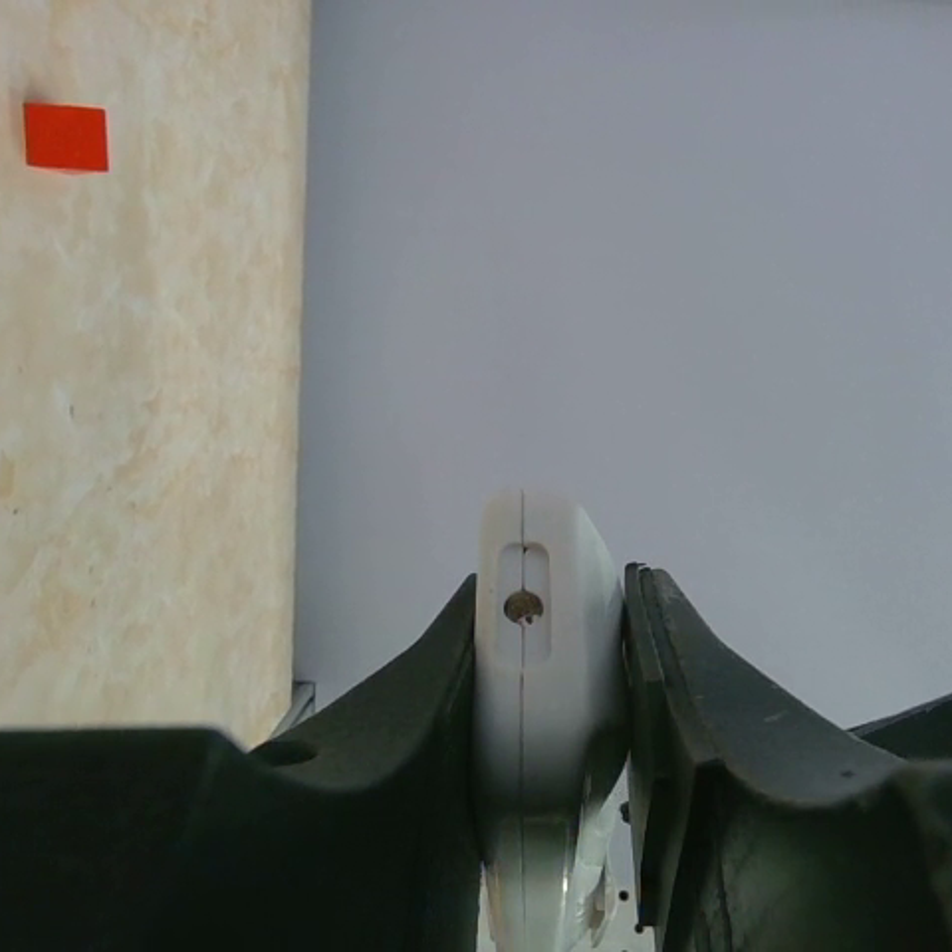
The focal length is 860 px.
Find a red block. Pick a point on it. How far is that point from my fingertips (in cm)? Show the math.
Where the fingertips would meet: at (571, 587), depth ≈ 14.9 cm
Red block: at (64, 127), depth ≈ 35.6 cm
Ahead = object depth - fingertip depth = 35.6 - 14.9 = 20.7 cm
Right of the fingertips ≈ -21.3 cm
Down from the fingertips ≈ -16.5 cm
Straight-line distance = √(ahead² + right² + down²) = √(20.7² + (-21.3)² + (-16.5)²) = 34.0 cm
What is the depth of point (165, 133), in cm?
48.3
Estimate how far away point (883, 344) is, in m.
0.841
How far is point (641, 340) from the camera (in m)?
0.841
